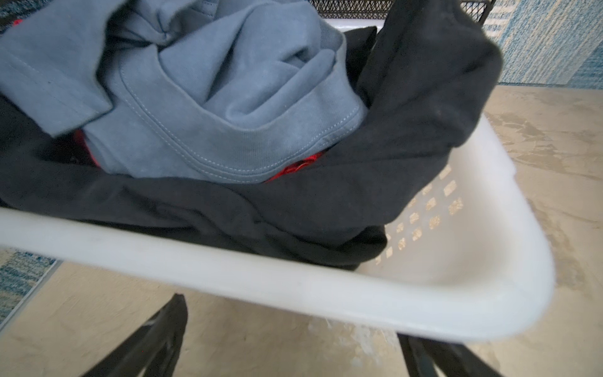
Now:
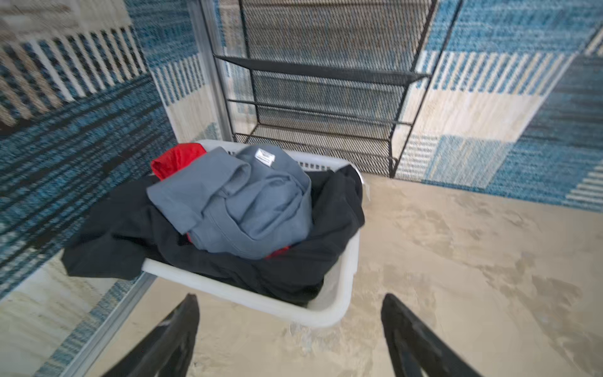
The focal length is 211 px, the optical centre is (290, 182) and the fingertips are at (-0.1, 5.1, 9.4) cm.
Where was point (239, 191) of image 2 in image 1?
[189, 24]
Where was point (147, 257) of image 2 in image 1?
out of view
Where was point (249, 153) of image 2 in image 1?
out of view
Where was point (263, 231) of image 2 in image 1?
[261, 107]
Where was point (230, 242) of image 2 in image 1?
[183, 149]
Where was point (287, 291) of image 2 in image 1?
[326, 244]
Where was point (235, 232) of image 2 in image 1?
[190, 116]
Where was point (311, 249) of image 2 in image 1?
[379, 142]
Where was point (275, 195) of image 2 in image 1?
[280, 26]
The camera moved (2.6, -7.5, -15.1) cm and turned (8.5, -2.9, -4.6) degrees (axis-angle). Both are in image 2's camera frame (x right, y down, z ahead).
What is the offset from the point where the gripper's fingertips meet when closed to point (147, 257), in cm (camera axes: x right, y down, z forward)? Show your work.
In image 1: out of view, so can't triangulate
Estimated depth ≈ 25.4 cm
Right of the camera ≈ -17.3 cm
Down from the camera ≈ 8.5 cm
Offset = (right, down, depth) - fingertips = (-17.3, 8.5, 25.4) - (-0.1, 5.1, 9.4) = (-17.2, 3.4, 16.0) cm
Between the fingers? no
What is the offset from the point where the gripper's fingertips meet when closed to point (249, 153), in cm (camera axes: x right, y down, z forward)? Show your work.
In image 1: out of view, so can't triangulate
Estimated depth ≈ 31.5 cm
Right of the camera ≈ -6.1 cm
Down from the camera ≈ -4.1 cm
Offset = (right, down, depth) - fingertips = (-6.1, -4.1, 31.5) - (-0.1, 5.1, 9.4) = (-6.0, -9.2, 22.1) cm
Between the fingers? no
